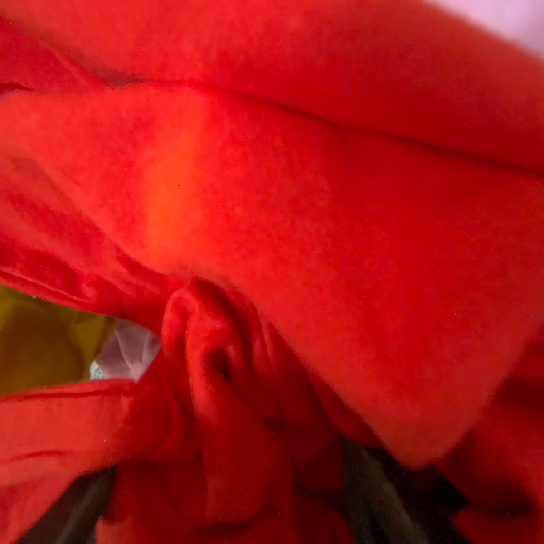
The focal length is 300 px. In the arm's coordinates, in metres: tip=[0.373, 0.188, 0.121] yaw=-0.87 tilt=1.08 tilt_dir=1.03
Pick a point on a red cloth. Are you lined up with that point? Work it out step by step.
Red cloth: pixel (295, 212)
Spot straight below the gripper: (237, 440)
Error right in the picture: about 0.041 m
Error up in the picture: about 0.035 m
Picture right, in the arm's axes = (cos(yaw), sin(yaw)) = (cos(-0.87), sin(-0.87)) = (0.645, -0.764)
Picture up, in the arm's axes = (-sin(yaw), cos(yaw)) = (0.764, 0.645)
Move = error right * picture right + error up * picture up = 0.041 * (0.645, -0.764) + 0.035 * (0.764, 0.645) = (0.053, -0.009) m
Goal = tip + move = (0.373, 0.188) + (0.053, -0.009) = (0.426, 0.179) m
Length of the move = sqrt(0.053^2 + (-0.009)^2) = 0.054 m
Lined up (within 0.02 m)? 0.054 >= 0.02, so no
